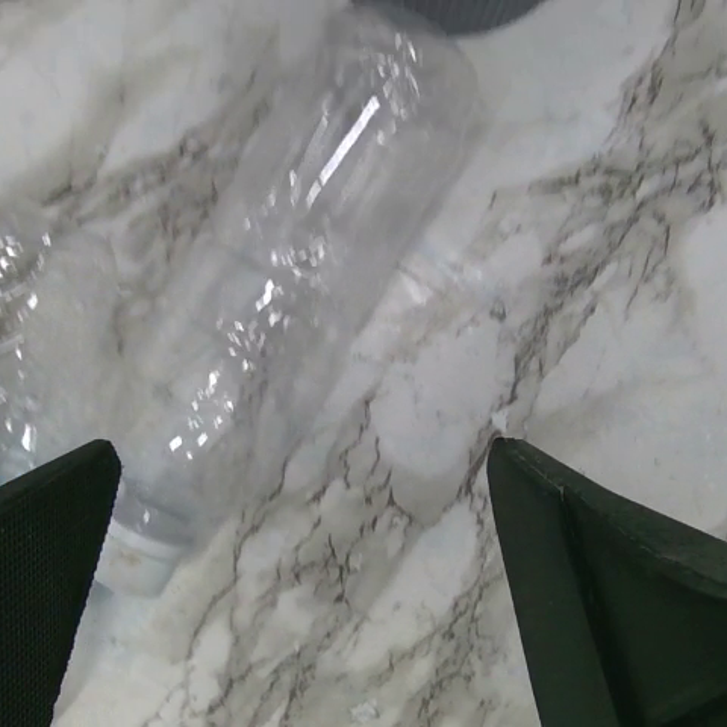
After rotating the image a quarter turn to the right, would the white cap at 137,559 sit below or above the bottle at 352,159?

above

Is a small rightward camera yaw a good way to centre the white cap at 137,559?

no

